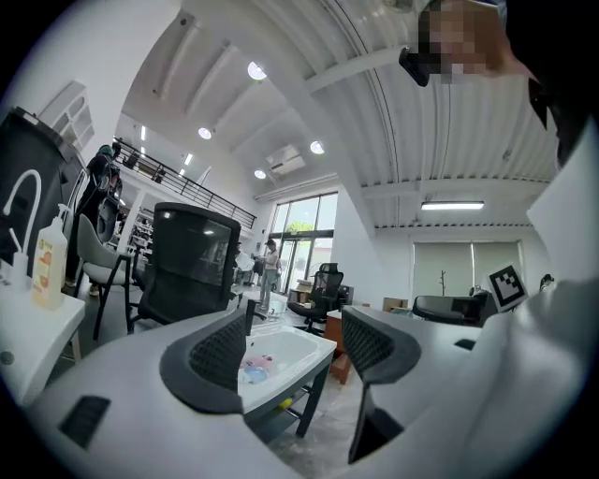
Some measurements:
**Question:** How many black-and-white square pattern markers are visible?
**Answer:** One marker

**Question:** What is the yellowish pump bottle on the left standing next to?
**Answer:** The yellowish pump bottle is next to a curved white faucet.

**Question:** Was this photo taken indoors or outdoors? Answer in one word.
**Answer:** Indoors

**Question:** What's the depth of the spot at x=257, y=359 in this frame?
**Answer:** 0.44 m

